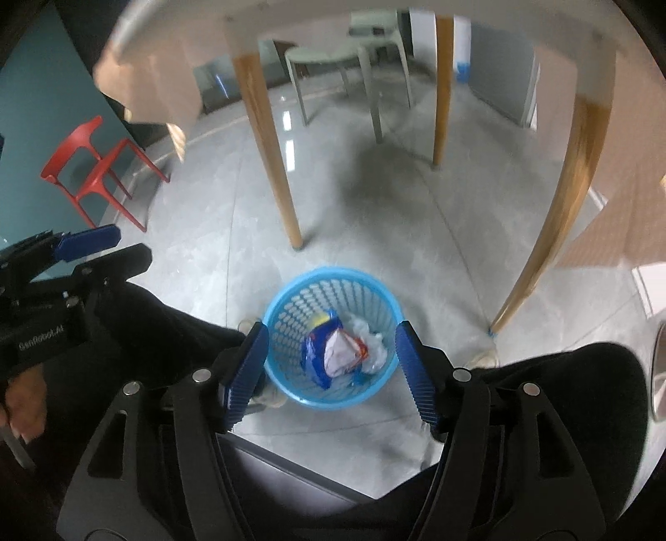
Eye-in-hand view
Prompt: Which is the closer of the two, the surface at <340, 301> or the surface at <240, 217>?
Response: That's the surface at <340, 301>.

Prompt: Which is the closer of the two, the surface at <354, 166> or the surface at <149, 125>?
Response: That's the surface at <354, 166>.

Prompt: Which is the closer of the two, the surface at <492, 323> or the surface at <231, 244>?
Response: That's the surface at <492, 323>.

